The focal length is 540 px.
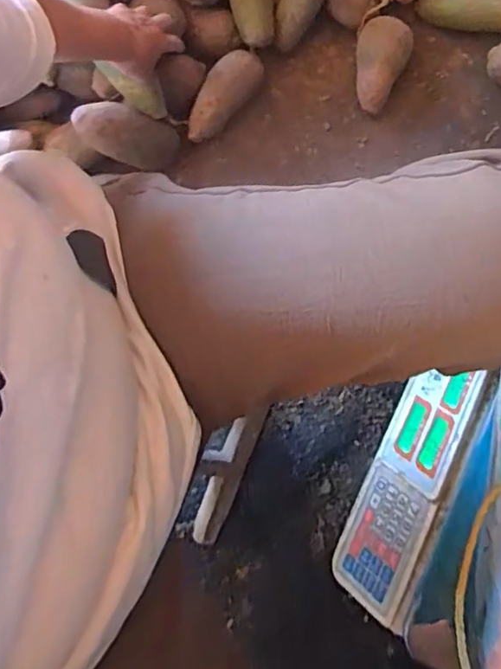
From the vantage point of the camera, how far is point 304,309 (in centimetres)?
31.0

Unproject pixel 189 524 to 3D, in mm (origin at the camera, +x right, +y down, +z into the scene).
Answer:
(-55, 201, 789)

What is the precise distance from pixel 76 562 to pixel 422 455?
1.414 feet

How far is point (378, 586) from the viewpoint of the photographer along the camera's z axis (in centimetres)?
69.5

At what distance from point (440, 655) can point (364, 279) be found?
503 millimetres

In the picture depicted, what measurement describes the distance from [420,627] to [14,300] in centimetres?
58.1

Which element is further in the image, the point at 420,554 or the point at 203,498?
the point at 203,498

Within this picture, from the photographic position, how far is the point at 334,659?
84.9cm

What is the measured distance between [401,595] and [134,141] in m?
0.614

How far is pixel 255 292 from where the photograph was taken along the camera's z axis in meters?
0.330

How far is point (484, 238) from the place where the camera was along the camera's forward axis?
9.67 inches

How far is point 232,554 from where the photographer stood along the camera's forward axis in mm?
790

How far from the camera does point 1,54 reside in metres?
0.281

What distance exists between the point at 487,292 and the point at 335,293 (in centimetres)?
8.2

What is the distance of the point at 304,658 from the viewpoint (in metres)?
0.872

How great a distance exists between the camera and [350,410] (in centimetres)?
73.6

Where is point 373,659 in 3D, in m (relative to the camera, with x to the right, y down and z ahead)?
(0.173, 0.372, 0.816)

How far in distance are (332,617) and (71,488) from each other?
0.672m

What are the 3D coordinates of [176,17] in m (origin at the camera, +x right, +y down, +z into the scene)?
(-0.107, -0.433, 0.679)
